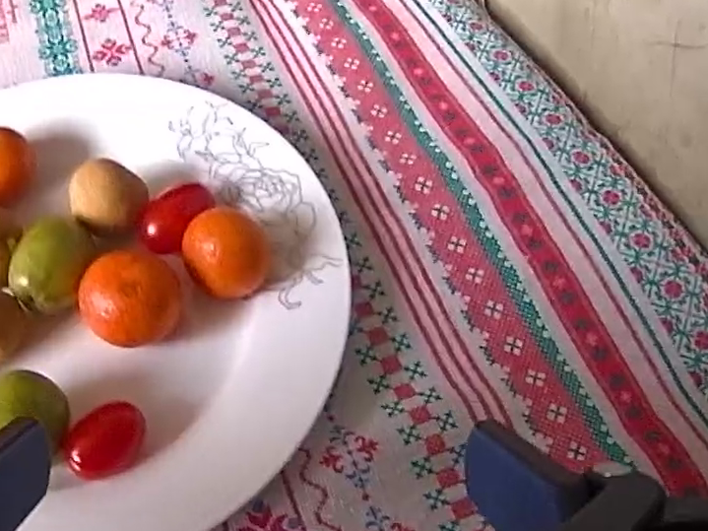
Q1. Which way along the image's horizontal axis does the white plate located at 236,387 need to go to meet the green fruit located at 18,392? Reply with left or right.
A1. left

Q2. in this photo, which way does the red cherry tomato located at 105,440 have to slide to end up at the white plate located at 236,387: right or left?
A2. right

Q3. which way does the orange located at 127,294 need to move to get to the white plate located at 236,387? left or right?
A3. right

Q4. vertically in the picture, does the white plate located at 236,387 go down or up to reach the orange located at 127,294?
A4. up

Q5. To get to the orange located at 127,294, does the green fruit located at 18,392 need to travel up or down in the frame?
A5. up

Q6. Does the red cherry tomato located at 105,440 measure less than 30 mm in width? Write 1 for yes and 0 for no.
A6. 1

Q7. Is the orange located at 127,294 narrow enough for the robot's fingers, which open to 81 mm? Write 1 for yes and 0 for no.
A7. 1

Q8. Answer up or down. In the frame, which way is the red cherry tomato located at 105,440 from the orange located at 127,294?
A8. down

